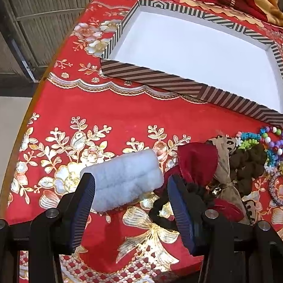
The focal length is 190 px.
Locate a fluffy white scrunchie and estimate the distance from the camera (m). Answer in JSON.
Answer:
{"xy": [123, 178], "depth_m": 0.177}

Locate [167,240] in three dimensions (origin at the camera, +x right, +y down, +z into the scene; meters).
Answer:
(0.031, 0.112, 0.188)

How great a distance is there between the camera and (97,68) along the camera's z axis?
0.902 feet

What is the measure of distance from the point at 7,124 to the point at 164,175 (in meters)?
1.338

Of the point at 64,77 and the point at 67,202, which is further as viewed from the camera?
the point at 64,77

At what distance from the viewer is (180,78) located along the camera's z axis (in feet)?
0.749

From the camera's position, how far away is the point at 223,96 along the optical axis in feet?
0.772

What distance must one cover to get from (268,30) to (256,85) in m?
0.321

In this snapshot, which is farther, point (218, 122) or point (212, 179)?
point (218, 122)

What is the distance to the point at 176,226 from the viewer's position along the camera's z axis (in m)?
0.188

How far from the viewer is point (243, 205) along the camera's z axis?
7.05 inches

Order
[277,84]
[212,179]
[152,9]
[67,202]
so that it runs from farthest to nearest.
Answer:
[152,9]
[277,84]
[212,179]
[67,202]

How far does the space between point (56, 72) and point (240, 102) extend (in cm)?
27.6

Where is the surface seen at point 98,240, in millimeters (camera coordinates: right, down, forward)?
(-47, 111, 183)

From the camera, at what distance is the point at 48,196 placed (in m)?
0.196

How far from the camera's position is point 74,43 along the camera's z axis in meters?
0.282

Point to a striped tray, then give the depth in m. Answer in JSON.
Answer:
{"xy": [157, 82], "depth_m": 0.249}

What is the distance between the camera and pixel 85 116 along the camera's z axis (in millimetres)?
240

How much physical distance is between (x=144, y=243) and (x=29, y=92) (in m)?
1.399

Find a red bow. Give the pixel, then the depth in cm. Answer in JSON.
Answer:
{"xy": [196, 160], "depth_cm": 19.3}
